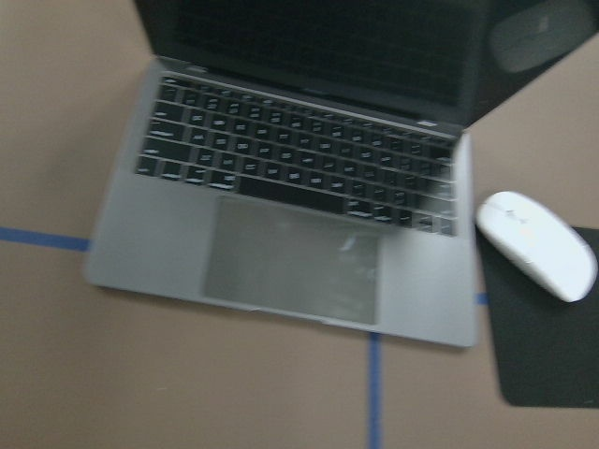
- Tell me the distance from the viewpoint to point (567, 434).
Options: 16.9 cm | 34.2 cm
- 34.2 cm
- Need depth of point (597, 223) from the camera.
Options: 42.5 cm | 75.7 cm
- 42.5 cm
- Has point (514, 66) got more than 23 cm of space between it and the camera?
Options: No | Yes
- Yes
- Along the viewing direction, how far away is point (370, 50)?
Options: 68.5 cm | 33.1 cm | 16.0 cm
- 33.1 cm
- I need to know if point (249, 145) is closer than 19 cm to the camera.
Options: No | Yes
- No
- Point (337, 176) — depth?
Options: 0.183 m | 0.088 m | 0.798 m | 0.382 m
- 0.382 m
